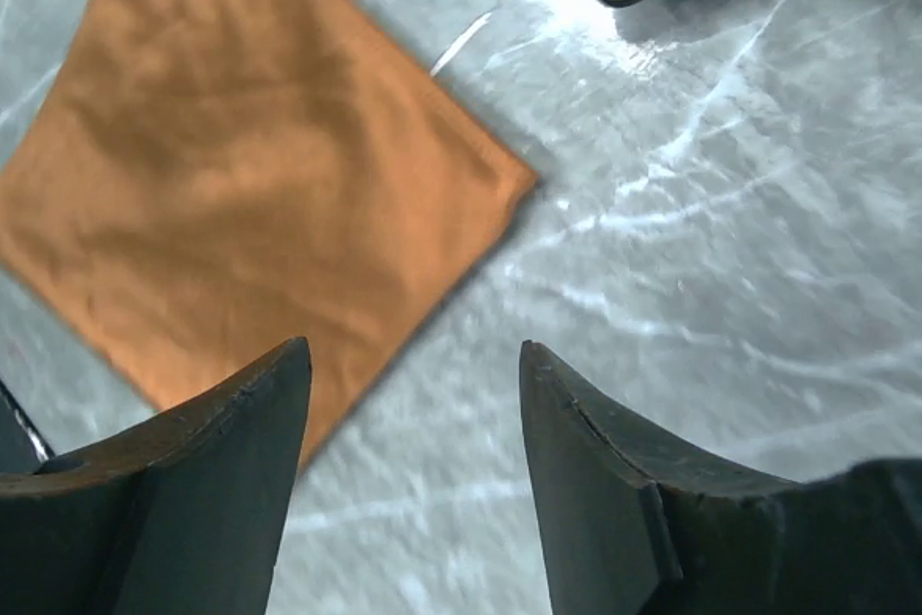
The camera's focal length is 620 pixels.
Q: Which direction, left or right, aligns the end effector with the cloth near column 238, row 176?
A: left
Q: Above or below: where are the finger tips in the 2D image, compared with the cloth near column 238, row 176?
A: below
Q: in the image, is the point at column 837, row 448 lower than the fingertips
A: yes
